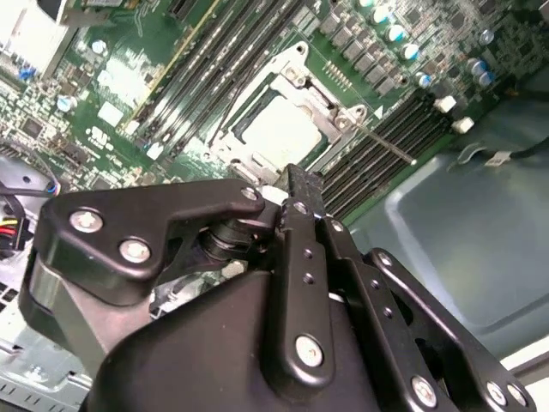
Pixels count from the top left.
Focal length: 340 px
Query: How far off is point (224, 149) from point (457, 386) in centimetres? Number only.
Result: 18.9
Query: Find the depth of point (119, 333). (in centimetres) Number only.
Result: 6.3
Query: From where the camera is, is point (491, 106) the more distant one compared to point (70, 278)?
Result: yes
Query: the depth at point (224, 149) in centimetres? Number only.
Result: 23.5
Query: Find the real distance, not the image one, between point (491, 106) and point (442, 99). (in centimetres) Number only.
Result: 4.6
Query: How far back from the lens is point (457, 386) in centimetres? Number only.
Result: 8.5
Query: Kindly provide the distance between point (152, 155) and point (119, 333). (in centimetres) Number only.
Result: 17.7
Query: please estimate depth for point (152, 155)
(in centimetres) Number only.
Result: 22.3
